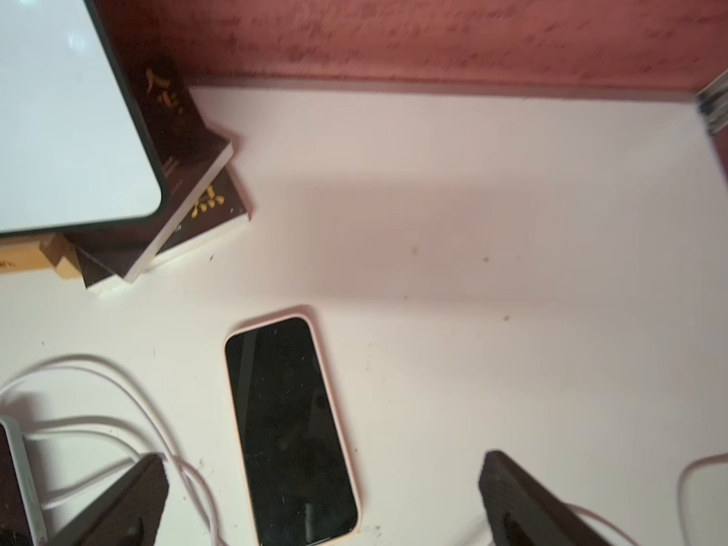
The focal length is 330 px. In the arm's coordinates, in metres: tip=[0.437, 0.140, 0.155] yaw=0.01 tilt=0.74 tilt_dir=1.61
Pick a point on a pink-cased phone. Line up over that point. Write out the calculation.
Pink-cased phone: pixel (291, 436)
Going straight down, the gripper lands at: (324, 419)
Gap right in the picture: about -0.025 m
Gap up in the picture: about -0.011 m
Picture right, in the arm's axes = (cos(yaw), sin(yaw)) = (cos(0.01), sin(0.01)) = (1.000, 0.010)
Picture up, in the arm's axes = (-sin(yaw), cos(yaw)) = (-0.010, 1.000)
Move = gap right * picture right + gap up * picture up = -0.025 * (1.000, 0.010) + (-0.011) * (-0.010, 1.000) = (-0.025, -0.011) m
Goal = tip + move = (0.437, 0.140) + (-0.025, -0.011) = (0.412, 0.129) m
Distance to move = sqrt((-0.025)^2 + (-0.011)^2) = 0.027 m
Already lined up (within 0.02 m)? 0.027 >= 0.02, so no
